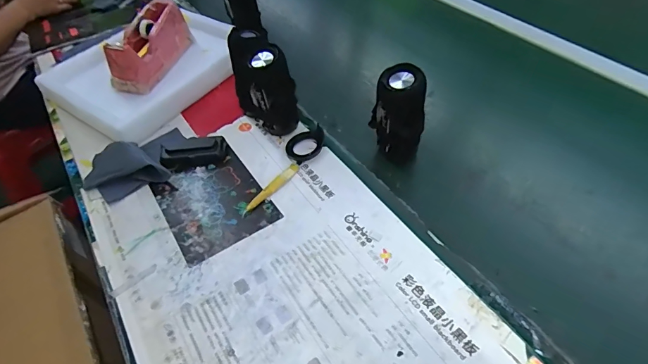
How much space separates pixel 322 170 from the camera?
0.611 m

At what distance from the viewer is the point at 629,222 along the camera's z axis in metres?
0.556

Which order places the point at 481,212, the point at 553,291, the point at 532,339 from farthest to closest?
the point at 481,212, the point at 553,291, the point at 532,339

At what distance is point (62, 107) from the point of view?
2.458ft

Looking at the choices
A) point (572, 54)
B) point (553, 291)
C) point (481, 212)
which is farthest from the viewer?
point (572, 54)

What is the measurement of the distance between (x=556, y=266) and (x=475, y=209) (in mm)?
116

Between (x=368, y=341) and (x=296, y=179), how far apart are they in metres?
0.254

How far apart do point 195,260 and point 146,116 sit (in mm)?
304

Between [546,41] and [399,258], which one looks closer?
[399,258]

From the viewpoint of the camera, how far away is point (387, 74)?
0.555 metres

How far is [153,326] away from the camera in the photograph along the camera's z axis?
45.9 cm

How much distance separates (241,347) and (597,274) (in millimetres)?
435

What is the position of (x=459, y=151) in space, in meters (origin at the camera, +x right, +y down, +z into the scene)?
(0.214, -0.049, 0.648)

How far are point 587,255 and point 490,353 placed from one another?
0.648 ft

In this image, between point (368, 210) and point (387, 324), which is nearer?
point (387, 324)

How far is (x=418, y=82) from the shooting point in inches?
21.52

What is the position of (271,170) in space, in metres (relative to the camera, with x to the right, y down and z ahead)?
(-0.084, -0.019, 0.617)

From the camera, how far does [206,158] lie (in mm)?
628

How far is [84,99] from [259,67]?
1.403 ft

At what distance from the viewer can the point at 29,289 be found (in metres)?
0.735

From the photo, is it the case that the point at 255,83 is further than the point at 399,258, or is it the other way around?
the point at 255,83

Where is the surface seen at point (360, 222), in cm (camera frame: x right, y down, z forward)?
(5.0, 5.6, 55.0)

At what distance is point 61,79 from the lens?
2.511ft
